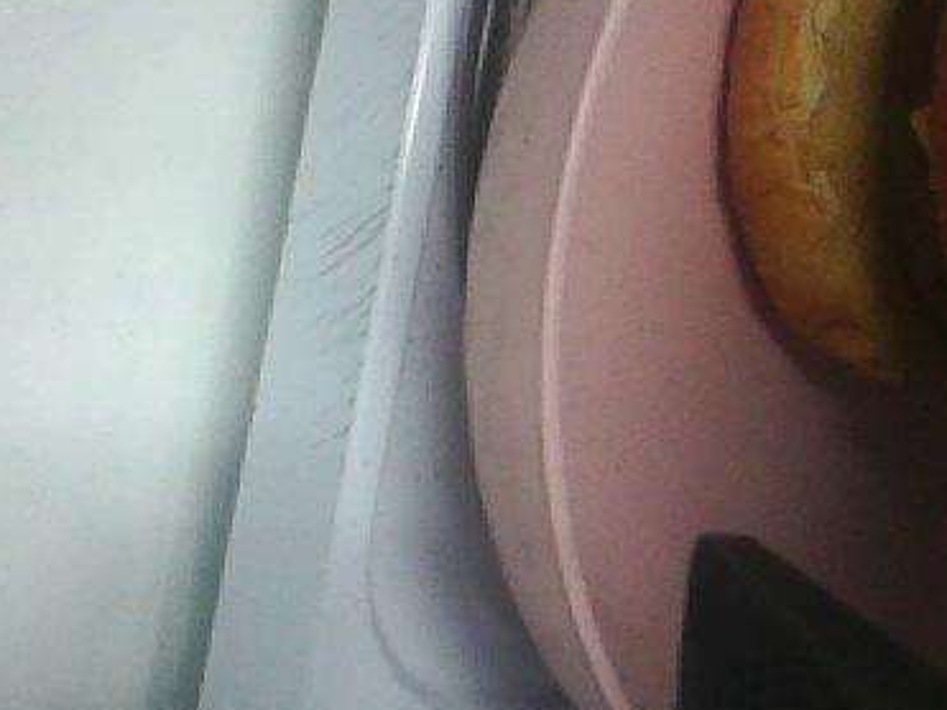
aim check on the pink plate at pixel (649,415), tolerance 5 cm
No.
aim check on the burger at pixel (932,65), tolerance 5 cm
No.
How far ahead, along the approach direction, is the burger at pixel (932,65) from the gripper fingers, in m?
0.111
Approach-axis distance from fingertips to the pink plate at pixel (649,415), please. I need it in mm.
105
